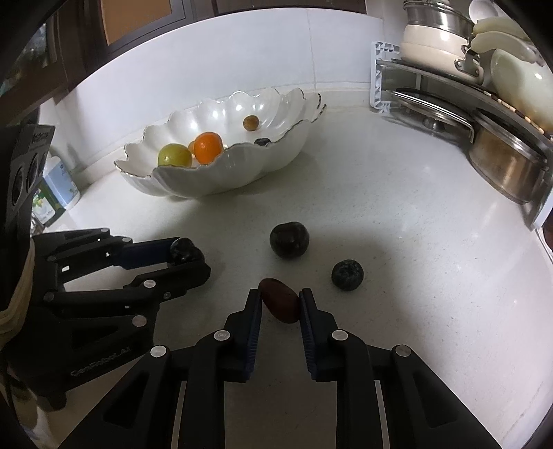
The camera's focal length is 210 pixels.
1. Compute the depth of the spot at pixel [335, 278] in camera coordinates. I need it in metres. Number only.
0.136
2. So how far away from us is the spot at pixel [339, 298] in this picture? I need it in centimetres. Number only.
13.6
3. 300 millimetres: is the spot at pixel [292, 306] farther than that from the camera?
no
